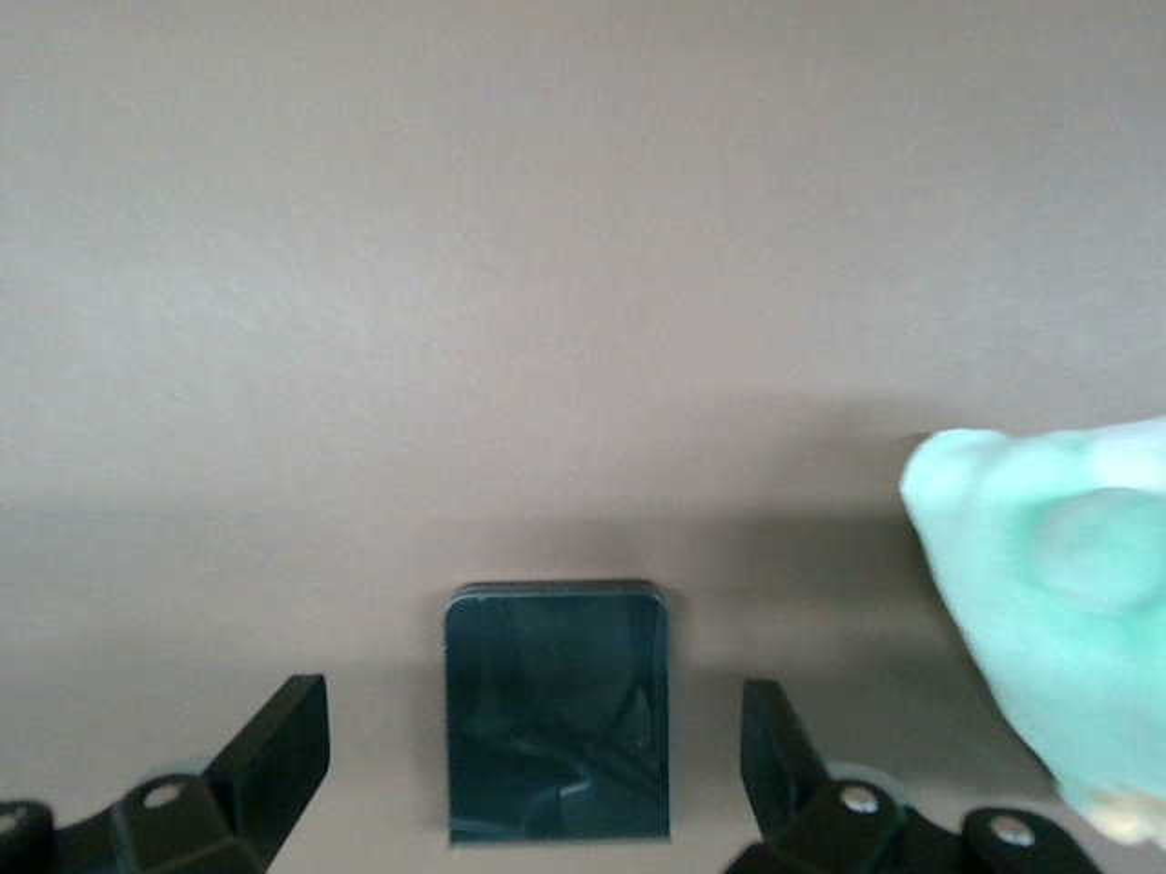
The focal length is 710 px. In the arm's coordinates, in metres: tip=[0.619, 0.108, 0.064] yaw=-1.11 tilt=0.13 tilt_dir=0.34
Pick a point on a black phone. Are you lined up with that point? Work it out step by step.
Black phone: pixel (556, 711)
Going straight down, the gripper lands at: (549, 629)
Gap right in the image ≈ 0.002 m
Gap up in the image ≈ -0.027 m
Image right, in the arm's axes = (cos(yaw), sin(yaw)) = (cos(-1.11), sin(-1.11)) = (0.445, -0.896)
Image up, in the arm's axes = (-sin(yaw), cos(yaw)) = (0.896, 0.445)
Move = gap right * image right + gap up * image up = 0.002 * (0.445, -0.896) + (-0.027) * (0.896, 0.445) = (-0.023, -0.014) m
Goal = tip + move = (0.619, 0.108) + (-0.023, -0.014) = (0.596, 0.094) m
Length of the move = sqrt((-0.023)^2 + (-0.014)^2) = 0.027 m
Lined up (within 0.02 m)? 0.027 >= 0.02, so no
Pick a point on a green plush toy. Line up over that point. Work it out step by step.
Green plush toy: pixel (1059, 601)
Going straight down, the gripper lands at: (549, 629)
Gap right in the image ≈ 0.124 m
Gap up in the image ≈ 0.019 m
Image right, in the arm's axes = (cos(yaw), sin(yaw)) = (cos(-1.11), sin(-1.11)) = (0.445, -0.896)
Image up, in the arm's axes = (-sin(yaw), cos(yaw)) = (0.896, 0.445)
Move = gap right * image right + gap up * image up = 0.124 * (0.445, -0.896) + 0.019 * (0.896, 0.445) = (0.072, -0.103) m
Goal = tip + move = (0.619, 0.108) + (0.072, -0.103) = (0.691, 0.005) m
Length of the move = sqrt(0.072^2 + (-0.103)^2) = 0.126 m
Lined up before moving (within 0.02 m)? 0.126 >= 0.02, so no
